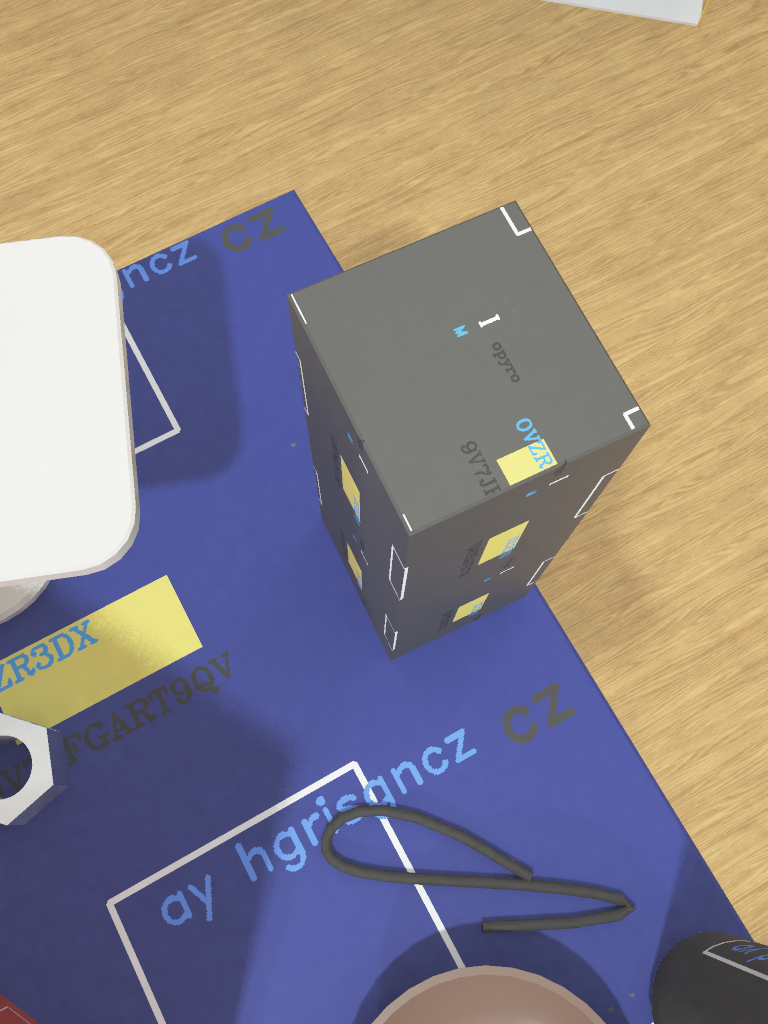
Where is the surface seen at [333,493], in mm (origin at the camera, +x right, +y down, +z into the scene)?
(-18, -7, 342)

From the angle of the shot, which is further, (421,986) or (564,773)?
(564,773)

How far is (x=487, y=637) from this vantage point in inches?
16.49

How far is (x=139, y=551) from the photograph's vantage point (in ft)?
1.403

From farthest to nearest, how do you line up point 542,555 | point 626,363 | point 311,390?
1. point 626,363
2. point 542,555
3. point 311,390

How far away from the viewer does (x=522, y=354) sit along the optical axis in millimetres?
241

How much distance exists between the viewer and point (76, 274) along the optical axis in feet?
1.041

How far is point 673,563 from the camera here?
4.593ft

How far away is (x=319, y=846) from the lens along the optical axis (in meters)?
0.392

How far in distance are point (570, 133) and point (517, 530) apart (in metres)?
1.506

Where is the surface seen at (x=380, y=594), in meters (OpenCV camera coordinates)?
(-0.001, 0.029, 0.339)

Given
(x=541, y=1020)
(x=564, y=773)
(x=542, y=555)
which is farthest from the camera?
(x=564, y=773)

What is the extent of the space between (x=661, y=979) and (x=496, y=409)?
0.830ft

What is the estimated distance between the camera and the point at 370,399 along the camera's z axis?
237 millimetres

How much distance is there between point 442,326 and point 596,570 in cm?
119.6

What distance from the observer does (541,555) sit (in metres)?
0.342

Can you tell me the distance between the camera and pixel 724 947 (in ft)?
1.134

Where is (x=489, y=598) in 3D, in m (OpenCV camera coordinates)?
(0.041, 0.034, 0.379)

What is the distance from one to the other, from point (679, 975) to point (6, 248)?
34.7 centimetres

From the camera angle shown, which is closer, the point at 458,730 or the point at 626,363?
the point at 458,730

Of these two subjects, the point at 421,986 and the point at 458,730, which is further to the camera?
the point at 458,730

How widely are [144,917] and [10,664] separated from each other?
11.9 centimetres

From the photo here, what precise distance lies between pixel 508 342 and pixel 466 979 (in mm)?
244
